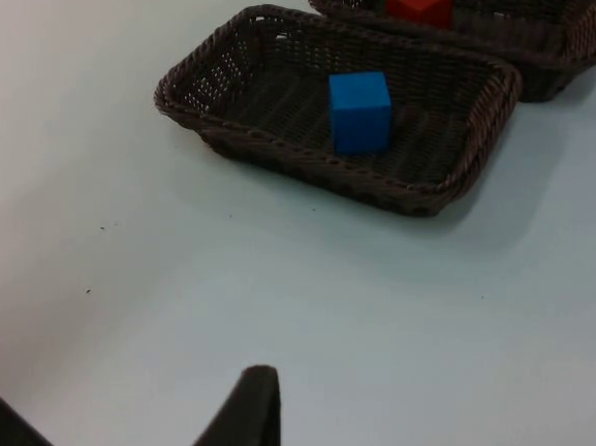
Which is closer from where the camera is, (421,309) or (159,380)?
(159,380)

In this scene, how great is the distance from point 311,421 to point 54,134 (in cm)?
39.6

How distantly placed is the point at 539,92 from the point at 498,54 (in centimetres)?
6.8

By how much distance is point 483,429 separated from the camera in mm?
401

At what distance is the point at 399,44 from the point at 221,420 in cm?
55.1

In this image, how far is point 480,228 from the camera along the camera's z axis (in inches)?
20.39

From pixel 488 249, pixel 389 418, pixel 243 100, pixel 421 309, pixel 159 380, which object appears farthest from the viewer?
pixel 243 100

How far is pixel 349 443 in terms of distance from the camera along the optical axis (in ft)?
1.313

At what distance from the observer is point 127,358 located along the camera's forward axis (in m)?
0.452

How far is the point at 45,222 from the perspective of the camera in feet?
1.800

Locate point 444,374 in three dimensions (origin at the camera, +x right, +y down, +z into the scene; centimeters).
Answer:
(10.0, 10.4, 42.9)

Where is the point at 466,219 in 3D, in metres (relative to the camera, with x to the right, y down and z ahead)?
(0.141, -0.003, 0.526)

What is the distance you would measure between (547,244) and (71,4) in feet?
2.095

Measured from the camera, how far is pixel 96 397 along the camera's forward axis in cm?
43.2

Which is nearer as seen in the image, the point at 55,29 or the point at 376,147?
the point at 376,147

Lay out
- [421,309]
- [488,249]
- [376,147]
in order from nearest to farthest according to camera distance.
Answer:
1. [421,309]
2. [488,249]
3. [376,147]

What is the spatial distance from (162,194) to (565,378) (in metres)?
0.357

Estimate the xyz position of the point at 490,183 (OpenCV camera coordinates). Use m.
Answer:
(0.169, -0.035, 0.554)

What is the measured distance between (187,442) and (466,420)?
18.1cm

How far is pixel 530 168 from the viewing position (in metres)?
0.564

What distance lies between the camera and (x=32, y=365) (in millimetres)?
452

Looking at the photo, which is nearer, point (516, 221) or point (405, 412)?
point (405, 412)

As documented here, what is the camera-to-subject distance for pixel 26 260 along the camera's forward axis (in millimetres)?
520
